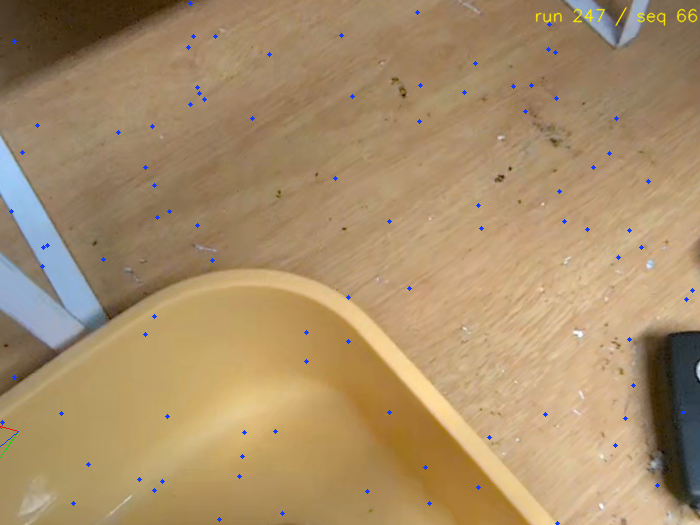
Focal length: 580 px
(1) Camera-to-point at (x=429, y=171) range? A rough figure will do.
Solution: about 28 centimeters
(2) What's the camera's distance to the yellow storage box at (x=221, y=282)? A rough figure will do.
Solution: about 19 centimeters
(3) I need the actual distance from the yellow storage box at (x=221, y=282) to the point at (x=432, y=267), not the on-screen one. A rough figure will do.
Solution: about 10 centimeters
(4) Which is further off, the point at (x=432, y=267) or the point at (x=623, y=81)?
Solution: the point at (x=623, y=81)
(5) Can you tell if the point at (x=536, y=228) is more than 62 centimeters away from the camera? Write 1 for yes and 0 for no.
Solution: 0
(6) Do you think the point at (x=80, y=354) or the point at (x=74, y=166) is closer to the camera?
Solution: the point at (x=80, y=354)
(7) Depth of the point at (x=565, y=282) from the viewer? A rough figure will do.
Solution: about 24 centimeters
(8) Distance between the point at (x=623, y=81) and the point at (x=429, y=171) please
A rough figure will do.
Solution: about 11 centimeters
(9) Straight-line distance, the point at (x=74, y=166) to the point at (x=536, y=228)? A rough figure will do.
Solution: about 21 centimeters
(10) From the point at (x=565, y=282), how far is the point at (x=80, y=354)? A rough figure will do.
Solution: about 18 centimeters
